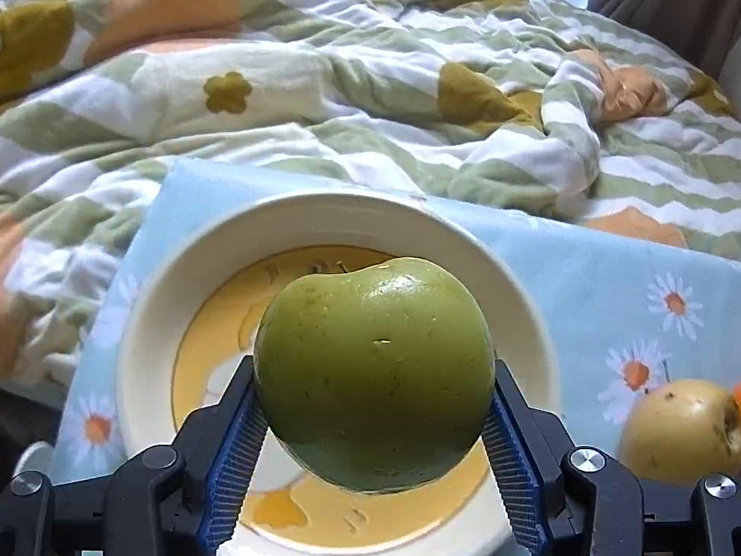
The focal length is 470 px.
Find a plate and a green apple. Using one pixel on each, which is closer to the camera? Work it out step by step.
Plate: at (316, 541), depth ≈ 17.2 cm
Green apple: at (376, 361), depth ≈ 8.4 cm
Comparison: 8.4 < 17.2
Answer: green apple
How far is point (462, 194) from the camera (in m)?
0.522
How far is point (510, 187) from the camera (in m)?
0.509
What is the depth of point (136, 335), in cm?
19.0
